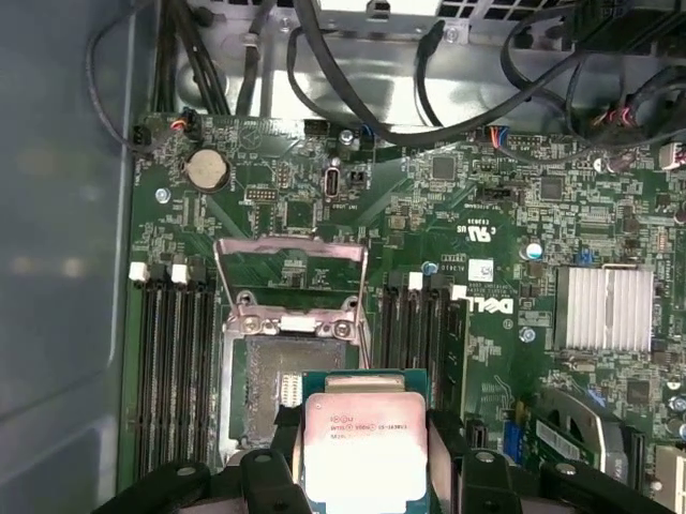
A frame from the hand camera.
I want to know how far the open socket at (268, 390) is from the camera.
It's about 9 inches away.
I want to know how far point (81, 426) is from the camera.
It's about 8 inches away.
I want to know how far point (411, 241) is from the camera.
It's about 9 inches away.
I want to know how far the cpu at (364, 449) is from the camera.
It's about 6 inches away.
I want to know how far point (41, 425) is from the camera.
It's about 7 inches away.
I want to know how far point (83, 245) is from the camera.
It's about 7 inches away.
